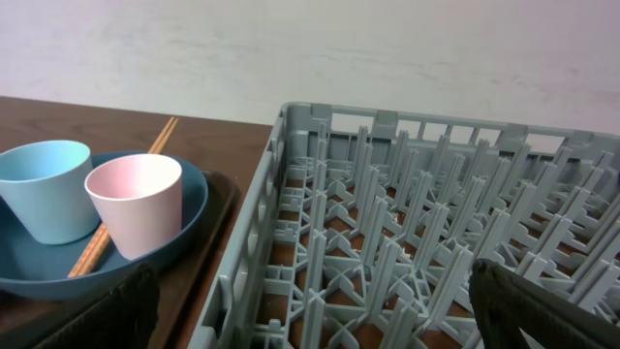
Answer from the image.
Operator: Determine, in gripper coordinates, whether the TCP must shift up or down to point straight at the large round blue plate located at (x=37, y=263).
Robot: down
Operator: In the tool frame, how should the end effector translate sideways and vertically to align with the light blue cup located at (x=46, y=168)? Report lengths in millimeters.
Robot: left 258 mm and down 51 mm
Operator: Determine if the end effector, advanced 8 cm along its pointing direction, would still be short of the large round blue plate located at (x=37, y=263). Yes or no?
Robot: yes
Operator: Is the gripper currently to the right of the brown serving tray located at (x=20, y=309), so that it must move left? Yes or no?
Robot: yes
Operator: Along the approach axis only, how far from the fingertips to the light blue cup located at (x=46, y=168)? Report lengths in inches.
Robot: 8.1 in
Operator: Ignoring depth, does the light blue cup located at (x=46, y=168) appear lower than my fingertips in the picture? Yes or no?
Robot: no
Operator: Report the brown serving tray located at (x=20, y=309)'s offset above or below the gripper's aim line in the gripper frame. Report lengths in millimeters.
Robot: down 134 mm
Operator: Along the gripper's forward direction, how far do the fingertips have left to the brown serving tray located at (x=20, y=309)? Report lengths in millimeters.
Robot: 110 mm
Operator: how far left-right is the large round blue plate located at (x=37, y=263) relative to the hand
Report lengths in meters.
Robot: left 0.251 m
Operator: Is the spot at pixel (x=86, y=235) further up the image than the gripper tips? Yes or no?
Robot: yes
